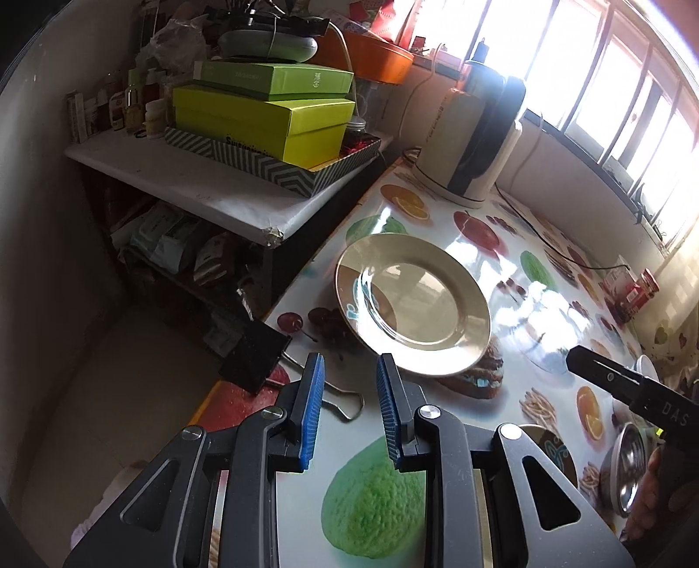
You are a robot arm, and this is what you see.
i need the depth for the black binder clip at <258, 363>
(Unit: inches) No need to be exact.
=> About 7 in.
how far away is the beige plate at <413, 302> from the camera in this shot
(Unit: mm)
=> About 227 mm.
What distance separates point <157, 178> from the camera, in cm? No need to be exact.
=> About 28 cm.
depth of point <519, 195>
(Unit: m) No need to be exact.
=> About 0.54 m.
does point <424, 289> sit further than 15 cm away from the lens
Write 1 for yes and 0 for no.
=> 1
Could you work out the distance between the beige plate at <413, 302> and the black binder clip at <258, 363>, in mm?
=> About 136 mm.
